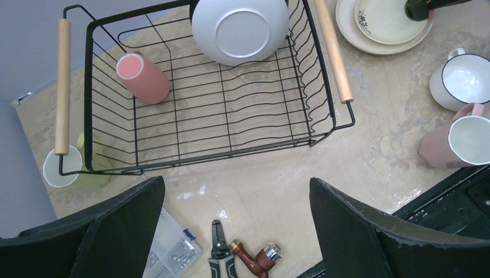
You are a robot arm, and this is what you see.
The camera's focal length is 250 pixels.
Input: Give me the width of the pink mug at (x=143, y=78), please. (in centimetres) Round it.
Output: 8 centimetres
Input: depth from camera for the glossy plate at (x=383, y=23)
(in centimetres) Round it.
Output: 55 centimetres
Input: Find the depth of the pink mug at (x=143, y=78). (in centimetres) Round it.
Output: 50 centimetres
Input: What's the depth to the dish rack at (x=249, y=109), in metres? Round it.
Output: 0.57 metres
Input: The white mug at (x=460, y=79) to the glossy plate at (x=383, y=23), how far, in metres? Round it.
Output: 0.20 metres
